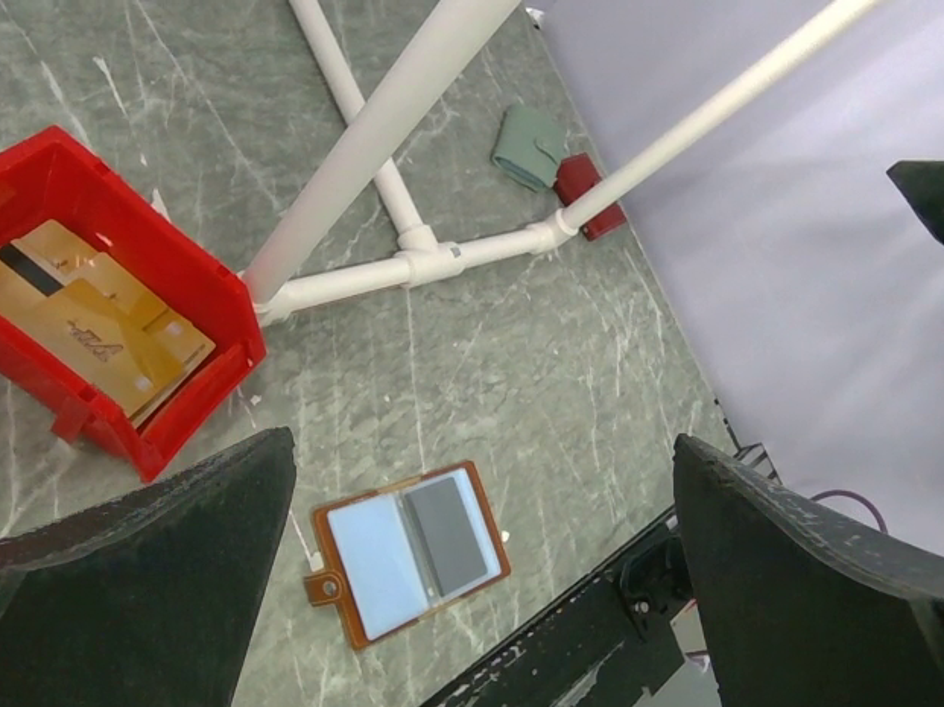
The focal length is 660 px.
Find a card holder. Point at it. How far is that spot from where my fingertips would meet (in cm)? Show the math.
Where the fingertips would meet: pixel (480, 446), depth ≈ 14.9 cm
Card holder: pixel (408, 535), depth ≈ 51.5 cm
Ahead = object depth − fingertip depth = 51.5 − 14.9 = 36.6 cm
Right of the fingertips ≈ -7.2 cm
Down from the fingertips ≈ 11.3 cm
Straight-line distance = √(ahead² + right² + down²) = √(36.6² + (-7.2)² + 11.3²) = 39.0 cm
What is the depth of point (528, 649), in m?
0.557
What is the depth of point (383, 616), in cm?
47.6
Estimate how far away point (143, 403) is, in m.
0.413
